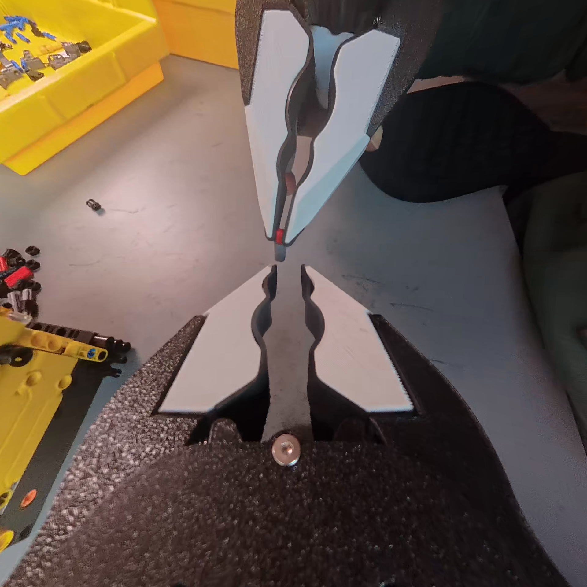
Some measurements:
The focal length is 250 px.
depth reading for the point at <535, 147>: 221 millimeters.
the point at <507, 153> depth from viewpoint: 215 millimeters.
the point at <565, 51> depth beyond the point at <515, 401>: 38 millimeters.
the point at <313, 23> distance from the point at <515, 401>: 244 millimeters.
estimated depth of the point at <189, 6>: 257 millimeters.
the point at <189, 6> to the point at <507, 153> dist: 346 millimeters.
